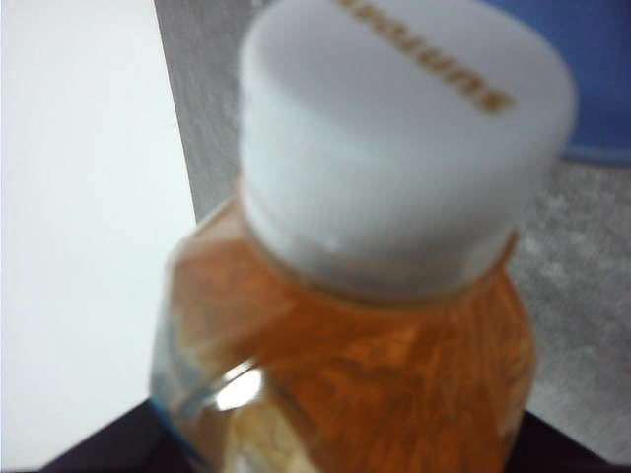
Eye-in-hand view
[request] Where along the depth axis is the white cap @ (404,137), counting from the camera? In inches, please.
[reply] approximately 9in
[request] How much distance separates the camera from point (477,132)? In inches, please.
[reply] approximately 8in
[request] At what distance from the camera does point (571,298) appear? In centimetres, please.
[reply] approximately 22cm
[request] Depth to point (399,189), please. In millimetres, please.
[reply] approximately 235mm
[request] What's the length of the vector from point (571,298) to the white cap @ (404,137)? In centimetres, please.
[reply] approximately 11cm
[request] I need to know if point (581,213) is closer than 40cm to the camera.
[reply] yes
